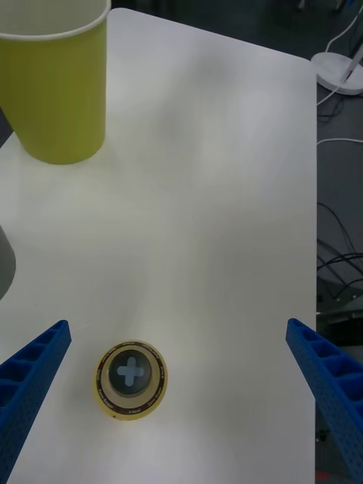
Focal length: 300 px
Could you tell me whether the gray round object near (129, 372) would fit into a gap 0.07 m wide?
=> Yes
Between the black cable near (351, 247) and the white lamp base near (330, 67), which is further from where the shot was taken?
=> The white lamp base lies farther out.
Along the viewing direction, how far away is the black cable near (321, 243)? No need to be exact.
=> Around 1.51 m.
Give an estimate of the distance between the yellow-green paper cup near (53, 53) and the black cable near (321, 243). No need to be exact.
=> Just about 1.46 m.
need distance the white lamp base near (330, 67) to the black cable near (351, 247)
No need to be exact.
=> My estimate is 1.49 m.
